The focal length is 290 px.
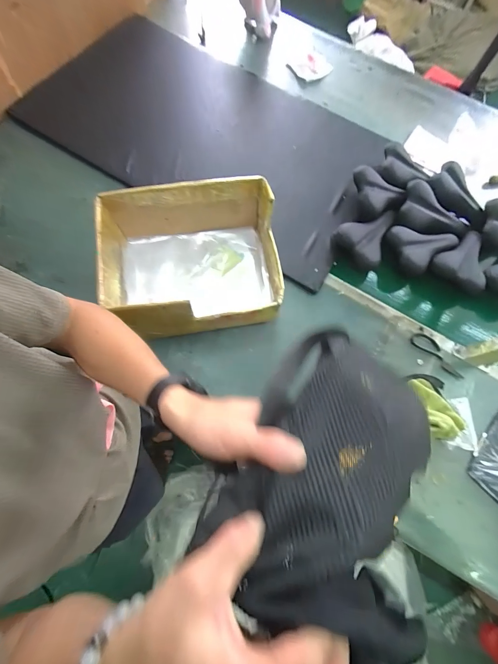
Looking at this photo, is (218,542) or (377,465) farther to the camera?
(377,465)

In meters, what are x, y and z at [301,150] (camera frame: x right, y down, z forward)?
(0.178, -0.615, 0.993)

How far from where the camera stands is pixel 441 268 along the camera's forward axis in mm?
872

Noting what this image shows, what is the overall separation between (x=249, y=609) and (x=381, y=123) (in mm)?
1438

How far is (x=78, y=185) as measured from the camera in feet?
3.071

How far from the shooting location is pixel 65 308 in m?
0.361

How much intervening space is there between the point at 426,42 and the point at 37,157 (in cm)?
250.7

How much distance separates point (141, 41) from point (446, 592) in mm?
2532

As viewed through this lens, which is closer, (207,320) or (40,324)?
(40,324)

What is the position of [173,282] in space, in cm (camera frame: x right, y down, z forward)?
(-21.4, -14.0, 83.6)

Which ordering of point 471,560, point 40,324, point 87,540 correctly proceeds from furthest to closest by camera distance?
point 471,560, point 87,540, point 40,324

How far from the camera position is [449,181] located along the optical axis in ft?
3.172

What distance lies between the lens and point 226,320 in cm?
74.6

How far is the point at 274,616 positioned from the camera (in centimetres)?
17.2

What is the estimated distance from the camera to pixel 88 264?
34.69 inches

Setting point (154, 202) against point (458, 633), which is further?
point (458, 633)

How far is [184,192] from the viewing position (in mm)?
704

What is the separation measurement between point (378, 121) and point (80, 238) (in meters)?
1.155

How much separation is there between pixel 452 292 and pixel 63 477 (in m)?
1.081

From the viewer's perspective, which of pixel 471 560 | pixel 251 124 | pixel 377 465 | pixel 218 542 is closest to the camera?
pixel 218 542

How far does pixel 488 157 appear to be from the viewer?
1.034m

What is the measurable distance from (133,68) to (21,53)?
34.3 cm

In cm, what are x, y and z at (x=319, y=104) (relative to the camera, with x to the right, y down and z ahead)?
(26.5, -84.8, 109.8)
